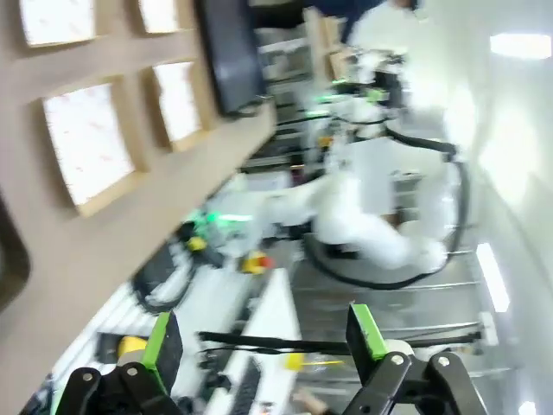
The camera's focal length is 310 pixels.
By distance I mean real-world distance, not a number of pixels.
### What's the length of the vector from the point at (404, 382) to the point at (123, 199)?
41 cm.

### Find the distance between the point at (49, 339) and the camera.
27 cm.

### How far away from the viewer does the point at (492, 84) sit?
274 cm.

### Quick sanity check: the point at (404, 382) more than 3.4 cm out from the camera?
Yep.

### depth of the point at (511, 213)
269 cm.

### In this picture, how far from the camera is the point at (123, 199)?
40 cm.

